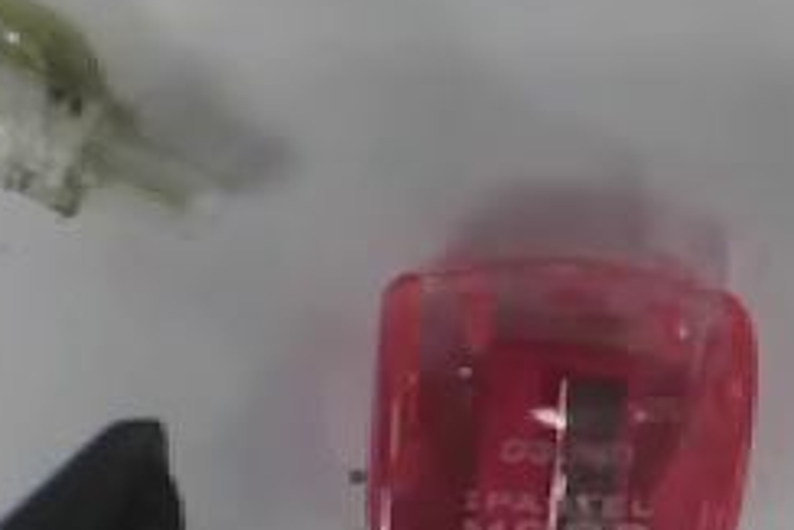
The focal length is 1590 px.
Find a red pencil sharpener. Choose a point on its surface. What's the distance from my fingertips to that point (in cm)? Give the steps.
Where the fingertips would meet: pixel (567, 461), depth ~ 12.1 cm
Red pencil sharpener: pixel (558, 473), depth ~ 15.1 cm
Forward = object depth - fingertip depth = 15.1 - 12.1 = 3.0 cm
Right of the fingertips ~ -0.1 cm
Down from the fingertips ~ 0.7 cm
Total distance = sqrt(forward**2 + right**2 + down**2) = sqrt(3.0**2 + (-0.1)**2 + 0.7**2) = 3.1 cm
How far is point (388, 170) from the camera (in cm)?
16.0
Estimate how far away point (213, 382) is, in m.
0.165
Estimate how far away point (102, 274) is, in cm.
16.0
